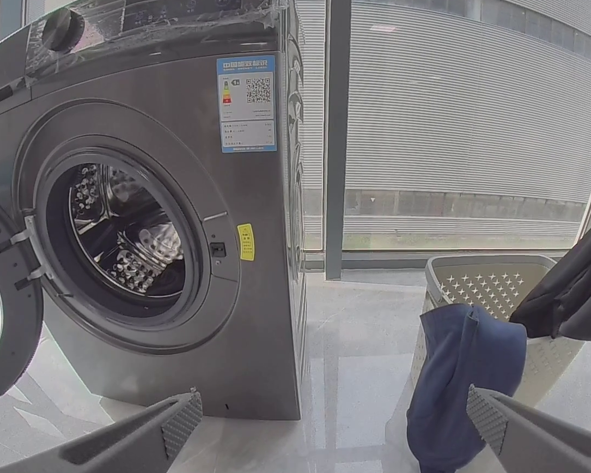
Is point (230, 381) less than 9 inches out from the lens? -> No
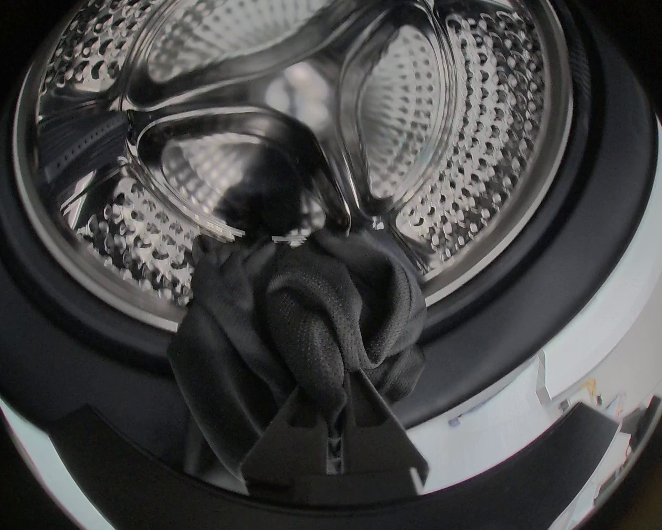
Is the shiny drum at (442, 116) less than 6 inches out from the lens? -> No
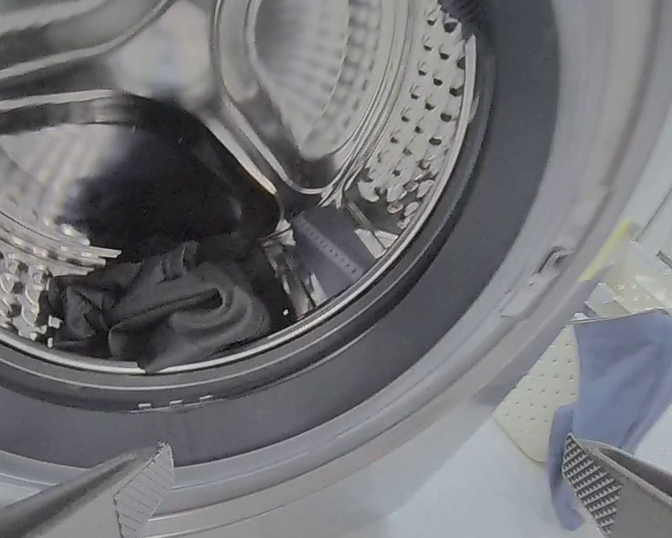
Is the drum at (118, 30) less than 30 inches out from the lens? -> Yes
